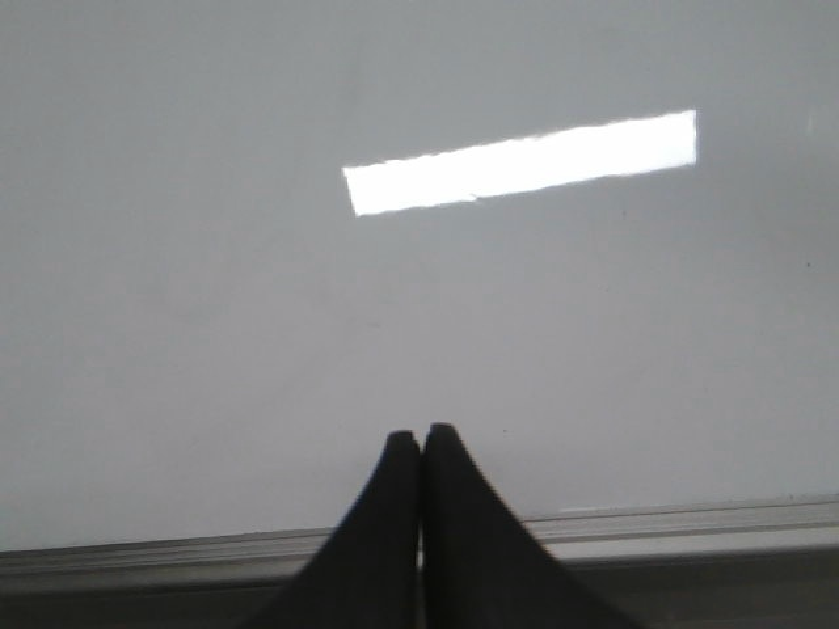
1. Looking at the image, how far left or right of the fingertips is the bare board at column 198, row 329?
Left: 10.5 centimetres.
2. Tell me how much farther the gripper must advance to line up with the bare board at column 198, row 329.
About 18.2 centimetres.
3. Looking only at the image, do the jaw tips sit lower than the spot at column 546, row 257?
Yes.
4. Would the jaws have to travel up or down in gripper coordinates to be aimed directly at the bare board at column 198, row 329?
Down.
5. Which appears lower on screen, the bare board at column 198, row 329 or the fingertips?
The fingertips.
